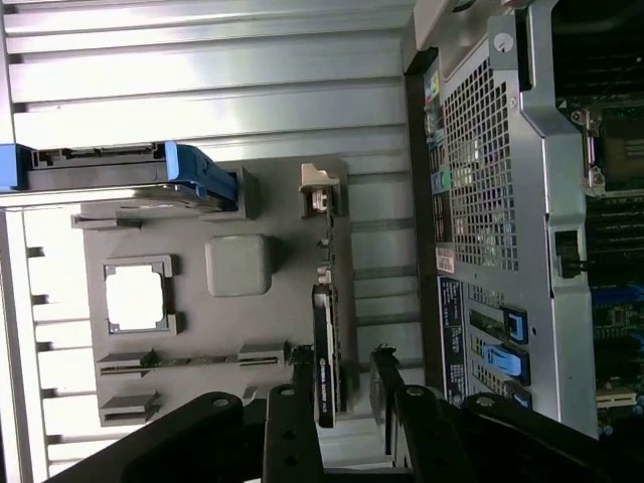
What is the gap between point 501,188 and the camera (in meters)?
0.201

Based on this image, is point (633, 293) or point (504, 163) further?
point (633, 293)

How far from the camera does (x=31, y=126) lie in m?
0.329

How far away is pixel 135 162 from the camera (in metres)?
0.174

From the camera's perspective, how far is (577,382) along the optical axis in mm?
165

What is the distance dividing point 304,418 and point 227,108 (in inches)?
11.44

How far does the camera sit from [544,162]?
163 mm

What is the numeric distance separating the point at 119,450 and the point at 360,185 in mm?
277

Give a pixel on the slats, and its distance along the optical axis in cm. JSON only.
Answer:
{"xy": [201, 92], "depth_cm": 32.7}

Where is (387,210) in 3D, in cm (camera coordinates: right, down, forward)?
(5.6, -3.0, 33.1)

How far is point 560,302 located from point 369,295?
0.590 feet

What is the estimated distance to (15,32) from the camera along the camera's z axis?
0.327 m

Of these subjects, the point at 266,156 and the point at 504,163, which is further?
the point at 266,156

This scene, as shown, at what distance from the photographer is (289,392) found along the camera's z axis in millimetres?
108

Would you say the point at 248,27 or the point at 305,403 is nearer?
the point at 305,403

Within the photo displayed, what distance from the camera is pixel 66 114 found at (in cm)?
32.8

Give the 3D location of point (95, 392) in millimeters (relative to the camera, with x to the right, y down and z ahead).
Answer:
(-193, 125, 335)

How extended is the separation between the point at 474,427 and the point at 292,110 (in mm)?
285
